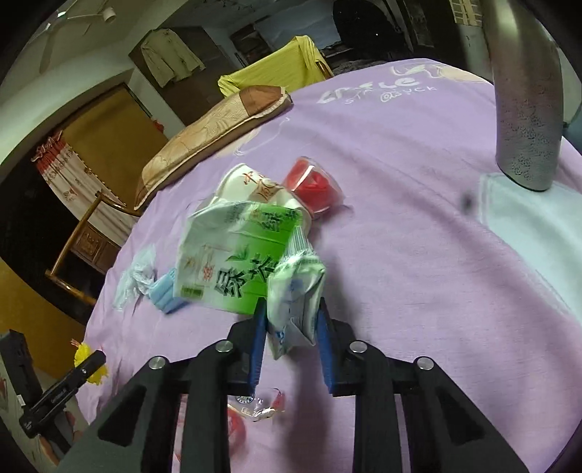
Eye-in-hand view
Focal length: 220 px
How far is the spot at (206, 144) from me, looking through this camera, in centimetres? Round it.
Depth: 53 centimetres.

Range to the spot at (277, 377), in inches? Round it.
Around 5 inches.

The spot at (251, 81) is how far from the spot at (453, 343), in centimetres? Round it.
My estimate is 131 centimetres.

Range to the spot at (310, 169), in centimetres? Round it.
I'd say 17 centimetres.

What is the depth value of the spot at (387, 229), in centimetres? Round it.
It's roughly 16 centimetres from the lens.

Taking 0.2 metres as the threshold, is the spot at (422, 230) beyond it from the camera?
No.

